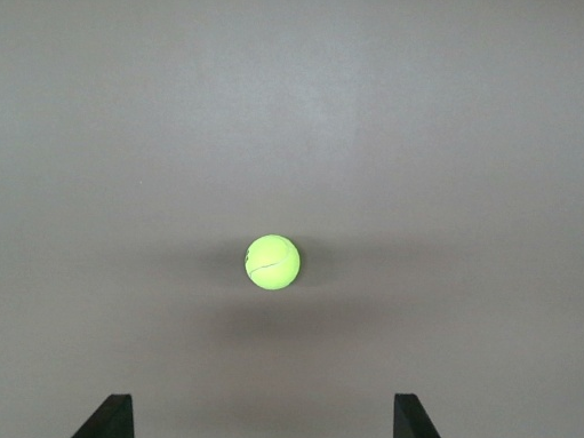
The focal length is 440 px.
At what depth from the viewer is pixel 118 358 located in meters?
0.576

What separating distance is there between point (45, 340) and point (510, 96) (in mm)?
662

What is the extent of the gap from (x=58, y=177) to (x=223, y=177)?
20.5 centimetres

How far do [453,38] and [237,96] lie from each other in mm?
262

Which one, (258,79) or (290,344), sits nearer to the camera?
(258,79)

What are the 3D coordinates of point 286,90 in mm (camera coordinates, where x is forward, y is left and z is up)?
(531, 7, 152)

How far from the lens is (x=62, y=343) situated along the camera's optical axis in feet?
1.887

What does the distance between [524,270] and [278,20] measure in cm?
42.9

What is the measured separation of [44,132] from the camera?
1.777 feet

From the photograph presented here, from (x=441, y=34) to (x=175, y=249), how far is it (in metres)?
0.411

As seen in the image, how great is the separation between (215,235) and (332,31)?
0.917ft

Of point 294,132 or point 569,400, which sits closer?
point 294,132

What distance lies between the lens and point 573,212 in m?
0.544

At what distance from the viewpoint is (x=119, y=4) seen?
52.2 cm

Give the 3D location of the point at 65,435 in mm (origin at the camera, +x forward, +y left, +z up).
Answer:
(590, 310, -296)

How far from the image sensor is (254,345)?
572 mm

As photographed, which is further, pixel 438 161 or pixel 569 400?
pixel 569 400

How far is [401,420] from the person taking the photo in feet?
0.444

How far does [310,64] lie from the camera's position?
20.76 inches

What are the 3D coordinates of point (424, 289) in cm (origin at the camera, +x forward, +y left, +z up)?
(55.9, -16.8, -9.0)

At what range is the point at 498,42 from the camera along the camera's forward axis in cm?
52.1
